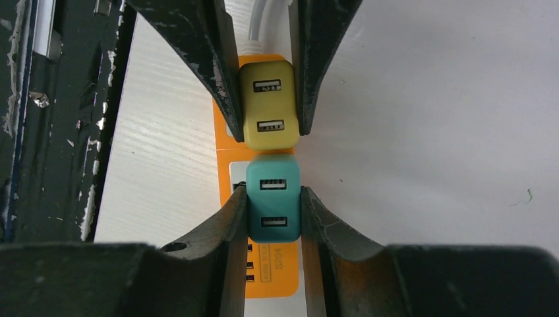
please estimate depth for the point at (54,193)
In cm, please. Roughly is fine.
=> 22
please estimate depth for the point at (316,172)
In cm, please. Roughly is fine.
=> 21
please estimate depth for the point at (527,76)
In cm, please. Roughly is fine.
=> 19
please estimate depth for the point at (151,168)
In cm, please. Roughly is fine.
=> 21
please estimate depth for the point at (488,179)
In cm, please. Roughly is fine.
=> 20
